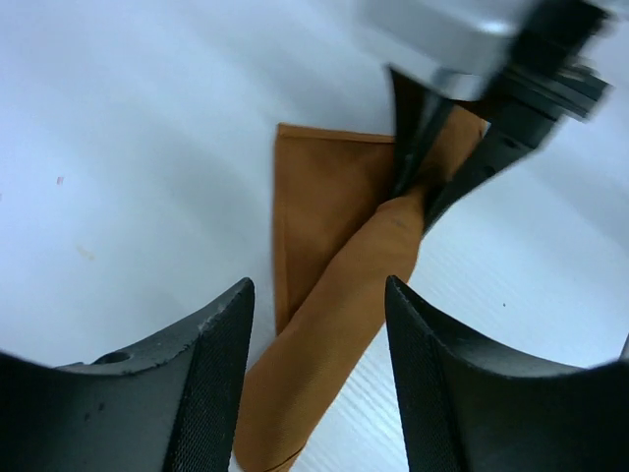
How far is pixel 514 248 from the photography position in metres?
0.286

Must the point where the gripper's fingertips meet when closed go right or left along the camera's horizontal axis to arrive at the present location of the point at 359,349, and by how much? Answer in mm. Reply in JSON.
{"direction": "right", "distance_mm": 22}

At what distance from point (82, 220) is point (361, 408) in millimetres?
190

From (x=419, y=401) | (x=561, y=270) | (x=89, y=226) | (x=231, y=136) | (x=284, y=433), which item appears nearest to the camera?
(x=419, y=401)

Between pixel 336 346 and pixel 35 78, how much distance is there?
0.809 feet

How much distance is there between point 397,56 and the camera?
108 mm

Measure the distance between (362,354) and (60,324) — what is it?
0.156 m

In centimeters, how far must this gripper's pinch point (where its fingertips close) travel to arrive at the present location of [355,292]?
6.1

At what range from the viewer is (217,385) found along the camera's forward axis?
0.098 m

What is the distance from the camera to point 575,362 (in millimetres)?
264

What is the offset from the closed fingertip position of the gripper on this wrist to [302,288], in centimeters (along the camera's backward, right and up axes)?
(-8.2, -0.9, -1.2)

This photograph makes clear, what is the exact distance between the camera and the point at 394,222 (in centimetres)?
22.7

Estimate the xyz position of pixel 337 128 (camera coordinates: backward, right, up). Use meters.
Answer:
(-0.284, 0.013, 0.081)

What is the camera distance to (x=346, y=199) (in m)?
0.260

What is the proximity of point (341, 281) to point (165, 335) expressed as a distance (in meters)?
0.130

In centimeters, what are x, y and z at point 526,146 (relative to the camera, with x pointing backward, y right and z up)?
(-15.6, 8.4, 3.8)

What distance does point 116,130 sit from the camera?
9.45 inches

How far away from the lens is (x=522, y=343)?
0.259 metres

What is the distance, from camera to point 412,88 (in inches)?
7.14

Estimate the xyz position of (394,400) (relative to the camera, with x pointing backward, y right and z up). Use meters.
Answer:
(-0.224, 0.044, -0.095)

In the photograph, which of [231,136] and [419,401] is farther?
[231,136]

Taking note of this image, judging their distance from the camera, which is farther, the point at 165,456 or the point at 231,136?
the point at 231,136

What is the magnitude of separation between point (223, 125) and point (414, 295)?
193mm

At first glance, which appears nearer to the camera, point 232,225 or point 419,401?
point 419,401

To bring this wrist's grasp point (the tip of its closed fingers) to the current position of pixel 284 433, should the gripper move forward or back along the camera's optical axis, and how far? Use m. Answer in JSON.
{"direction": "forward", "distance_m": 0.027}

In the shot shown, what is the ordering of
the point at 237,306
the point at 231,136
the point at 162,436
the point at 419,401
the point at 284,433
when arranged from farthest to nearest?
the point at 231,136 > the point at 284,433 > the point at 237,306 > the point at 419,401 > the point at 162,436

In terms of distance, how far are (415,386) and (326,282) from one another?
0.385 ft
